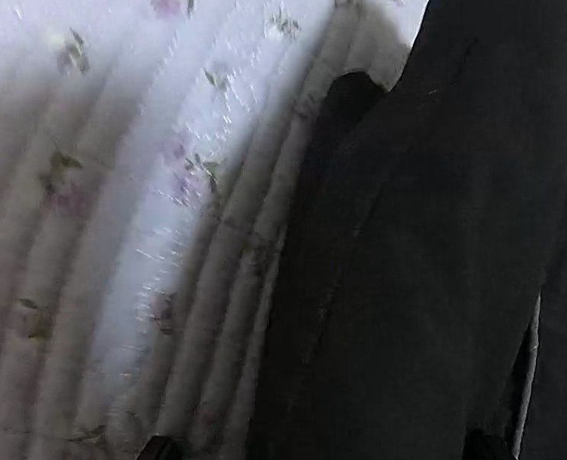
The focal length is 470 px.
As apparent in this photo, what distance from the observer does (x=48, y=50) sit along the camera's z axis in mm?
121

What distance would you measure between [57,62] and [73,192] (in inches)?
1.61

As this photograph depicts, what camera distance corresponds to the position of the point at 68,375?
0.111 metres

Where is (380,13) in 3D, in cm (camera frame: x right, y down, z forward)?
(4.2, -10.4, 20.2)

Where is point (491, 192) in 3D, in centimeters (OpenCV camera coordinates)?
(5.2, -1.1, 11.1)

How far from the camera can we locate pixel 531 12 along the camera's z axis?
124 mm

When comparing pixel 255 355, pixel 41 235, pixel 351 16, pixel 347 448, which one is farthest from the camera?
pixel 351 16

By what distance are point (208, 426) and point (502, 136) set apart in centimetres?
11.8

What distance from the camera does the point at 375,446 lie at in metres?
0.088

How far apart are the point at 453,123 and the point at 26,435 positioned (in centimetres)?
13.8

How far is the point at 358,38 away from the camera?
0.191 m

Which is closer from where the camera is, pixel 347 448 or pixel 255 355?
pixel 347 448

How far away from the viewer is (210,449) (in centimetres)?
13.0

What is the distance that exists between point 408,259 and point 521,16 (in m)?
0.092

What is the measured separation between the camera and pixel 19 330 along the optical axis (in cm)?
10.6

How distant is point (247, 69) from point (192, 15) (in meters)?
0.028

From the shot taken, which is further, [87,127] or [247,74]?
[247,74]

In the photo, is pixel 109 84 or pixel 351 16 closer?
pixel 109 84

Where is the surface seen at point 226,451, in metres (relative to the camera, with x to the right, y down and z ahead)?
(-0.019, 0.067, 0.132)

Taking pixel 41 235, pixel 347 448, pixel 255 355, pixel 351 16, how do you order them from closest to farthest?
pixel 347 448, pixel 41 235, pixel 255 355, pixel 351 16

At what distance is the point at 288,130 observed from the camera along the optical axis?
0.163 m

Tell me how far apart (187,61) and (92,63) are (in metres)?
0.032

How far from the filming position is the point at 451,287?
0.334 feet
